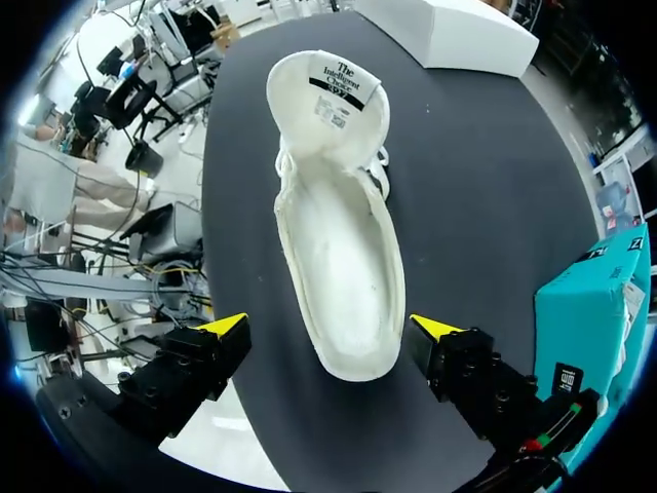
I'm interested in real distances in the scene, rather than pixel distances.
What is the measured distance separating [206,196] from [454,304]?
0.34 metres

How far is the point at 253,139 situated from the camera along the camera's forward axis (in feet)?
0.91

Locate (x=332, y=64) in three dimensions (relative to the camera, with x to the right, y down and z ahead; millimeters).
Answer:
(1, -90, 83)

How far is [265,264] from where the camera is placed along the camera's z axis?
239 millimetres

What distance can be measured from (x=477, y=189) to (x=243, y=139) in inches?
13.02

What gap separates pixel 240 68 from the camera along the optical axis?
1.089ft

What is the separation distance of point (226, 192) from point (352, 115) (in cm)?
21.6

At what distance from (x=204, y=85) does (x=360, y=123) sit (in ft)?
6.06

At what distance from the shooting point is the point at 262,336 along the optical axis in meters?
0.23

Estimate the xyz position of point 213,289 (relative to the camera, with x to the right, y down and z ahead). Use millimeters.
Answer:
(-148, 59, 243)

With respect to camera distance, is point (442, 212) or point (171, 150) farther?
point (171, 150)

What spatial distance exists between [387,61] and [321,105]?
31.4cm

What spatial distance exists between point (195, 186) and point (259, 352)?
1.36 metres

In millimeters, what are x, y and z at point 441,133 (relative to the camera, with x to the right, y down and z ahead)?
(153, -149, 242)

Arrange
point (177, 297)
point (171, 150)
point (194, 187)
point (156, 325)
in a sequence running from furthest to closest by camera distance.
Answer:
point (171, 150) > point (194, 187) > point (177, 297) > point (156, 325)

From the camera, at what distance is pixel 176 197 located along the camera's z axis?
1214mm

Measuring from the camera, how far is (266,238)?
0.24 m

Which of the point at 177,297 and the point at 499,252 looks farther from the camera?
the point at 177,297

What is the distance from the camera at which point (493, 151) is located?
227 mm

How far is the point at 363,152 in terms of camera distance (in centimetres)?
12.6

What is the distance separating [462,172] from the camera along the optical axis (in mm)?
228

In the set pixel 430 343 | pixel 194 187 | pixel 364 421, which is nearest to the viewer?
pixel 430 343
